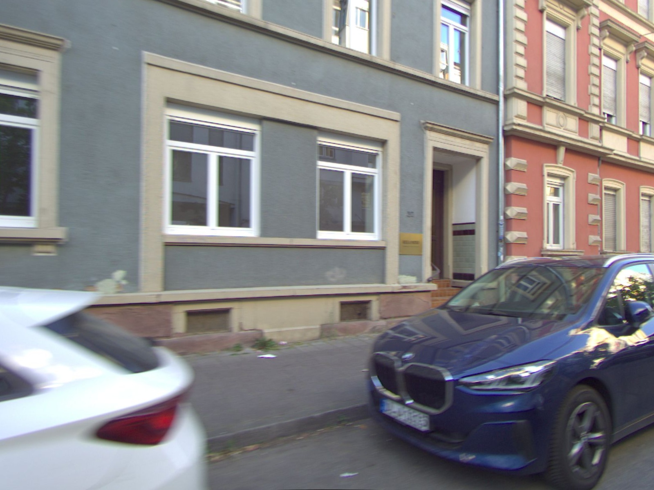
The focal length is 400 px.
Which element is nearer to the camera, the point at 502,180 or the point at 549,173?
the point at 502,180

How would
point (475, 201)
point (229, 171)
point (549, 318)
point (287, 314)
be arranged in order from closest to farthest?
point (549, 318) → point (287, 314) → point (475, 201) → point (229, 171)

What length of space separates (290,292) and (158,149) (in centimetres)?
279

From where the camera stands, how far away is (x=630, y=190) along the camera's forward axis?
12.7 m

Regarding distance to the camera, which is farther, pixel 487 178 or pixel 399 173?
pixel 487 178

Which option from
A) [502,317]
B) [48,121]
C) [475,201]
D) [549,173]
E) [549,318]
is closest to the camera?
[549,318]

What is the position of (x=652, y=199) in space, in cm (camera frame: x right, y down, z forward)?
(1077, -144, 1326)

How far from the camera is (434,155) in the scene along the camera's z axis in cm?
896

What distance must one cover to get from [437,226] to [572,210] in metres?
3.84

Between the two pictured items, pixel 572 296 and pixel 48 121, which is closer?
pixel 572 296

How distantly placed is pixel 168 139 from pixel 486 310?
4.78 metres

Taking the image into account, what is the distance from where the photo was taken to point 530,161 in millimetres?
9563

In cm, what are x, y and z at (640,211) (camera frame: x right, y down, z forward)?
(1032, -106, 1317)

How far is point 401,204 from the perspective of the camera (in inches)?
303

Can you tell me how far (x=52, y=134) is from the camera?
4947mm

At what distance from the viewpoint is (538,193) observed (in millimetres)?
9732

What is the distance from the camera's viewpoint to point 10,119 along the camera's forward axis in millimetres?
4901

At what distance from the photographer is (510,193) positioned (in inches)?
362

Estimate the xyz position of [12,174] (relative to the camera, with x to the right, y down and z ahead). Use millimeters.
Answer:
(-7993, -1739, 10318)

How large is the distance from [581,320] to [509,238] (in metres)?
6.59

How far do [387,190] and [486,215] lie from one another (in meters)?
2.85

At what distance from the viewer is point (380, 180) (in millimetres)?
7647

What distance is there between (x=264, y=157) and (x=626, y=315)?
16.5ft
